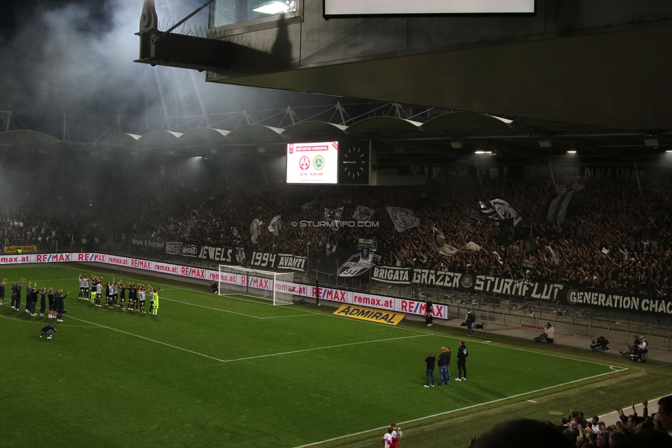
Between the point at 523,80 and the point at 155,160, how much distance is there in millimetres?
58710

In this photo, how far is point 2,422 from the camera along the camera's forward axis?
17156 mm

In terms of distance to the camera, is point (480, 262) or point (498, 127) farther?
point (480, 262)

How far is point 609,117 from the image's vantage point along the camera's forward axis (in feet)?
39.7

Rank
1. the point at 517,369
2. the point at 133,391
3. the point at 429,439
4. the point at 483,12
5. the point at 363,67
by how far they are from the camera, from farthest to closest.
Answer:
the point at 517,369
the point at 133,391
the point at 429,439
the point at 363,67
the point at 483,12

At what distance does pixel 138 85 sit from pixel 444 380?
5015 cm

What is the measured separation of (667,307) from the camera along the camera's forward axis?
28.5 metres

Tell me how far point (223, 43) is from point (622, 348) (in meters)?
26.1

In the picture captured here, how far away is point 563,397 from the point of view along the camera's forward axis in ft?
70.9

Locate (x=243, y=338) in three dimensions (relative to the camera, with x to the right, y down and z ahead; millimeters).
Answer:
(-4254, 5235, 29844)

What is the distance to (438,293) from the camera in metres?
37.3

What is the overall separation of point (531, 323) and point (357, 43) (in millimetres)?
28646

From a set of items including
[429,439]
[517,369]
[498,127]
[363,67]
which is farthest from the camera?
[498,127]

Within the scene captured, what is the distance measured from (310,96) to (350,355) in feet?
92.9

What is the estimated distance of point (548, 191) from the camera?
38.7 meters

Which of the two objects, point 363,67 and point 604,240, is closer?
point 363,67

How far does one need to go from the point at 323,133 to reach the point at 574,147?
1385 cm

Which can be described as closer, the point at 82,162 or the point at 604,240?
the point at 604,240

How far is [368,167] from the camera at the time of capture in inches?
1387

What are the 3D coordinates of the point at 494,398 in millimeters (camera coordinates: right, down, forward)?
(5165, 5682, 21234)

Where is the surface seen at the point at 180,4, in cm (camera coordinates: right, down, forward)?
(-1326, -1873, 5550)

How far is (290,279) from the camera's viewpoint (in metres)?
41.7

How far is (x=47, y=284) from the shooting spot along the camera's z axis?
147ft
